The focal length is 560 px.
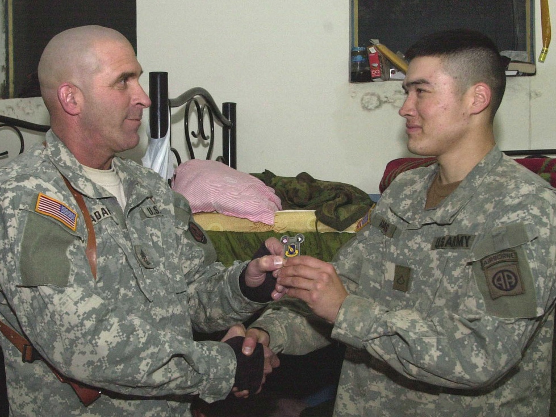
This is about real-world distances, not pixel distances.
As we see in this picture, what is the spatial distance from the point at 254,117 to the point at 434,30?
132 cm

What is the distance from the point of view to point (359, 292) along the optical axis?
1672 mm

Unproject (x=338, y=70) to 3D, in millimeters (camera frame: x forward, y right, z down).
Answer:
(3692, 400, -916)

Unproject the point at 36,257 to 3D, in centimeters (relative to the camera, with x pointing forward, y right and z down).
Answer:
(121, -53, 11)

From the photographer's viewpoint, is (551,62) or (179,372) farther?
(551,62)

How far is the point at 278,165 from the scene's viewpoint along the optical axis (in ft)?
12.6

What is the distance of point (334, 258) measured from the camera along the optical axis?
72.3 inches

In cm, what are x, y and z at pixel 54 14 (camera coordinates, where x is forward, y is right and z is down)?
(445, -178, -155)

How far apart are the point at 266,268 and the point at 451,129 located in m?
0.67

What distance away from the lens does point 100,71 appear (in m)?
1.48

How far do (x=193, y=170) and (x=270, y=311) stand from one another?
1.21 meters

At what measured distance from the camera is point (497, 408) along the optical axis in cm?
138

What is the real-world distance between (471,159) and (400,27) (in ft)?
7.54

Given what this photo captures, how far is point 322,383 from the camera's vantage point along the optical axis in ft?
9.61

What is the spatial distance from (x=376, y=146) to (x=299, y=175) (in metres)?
0.69

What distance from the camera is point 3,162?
4.29 m

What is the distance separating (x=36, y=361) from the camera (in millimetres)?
1349

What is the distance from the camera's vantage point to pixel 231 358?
1.48 metres

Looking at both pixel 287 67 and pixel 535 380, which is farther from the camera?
pixel 287 67

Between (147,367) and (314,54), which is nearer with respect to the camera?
(147,367)

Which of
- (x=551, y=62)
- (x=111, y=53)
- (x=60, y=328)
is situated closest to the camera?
(x=60, y=328)

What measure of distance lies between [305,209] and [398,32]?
1.62 m

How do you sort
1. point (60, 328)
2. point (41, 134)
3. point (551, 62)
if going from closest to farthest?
point (60, 328), point (551, 62), point (41, 134)
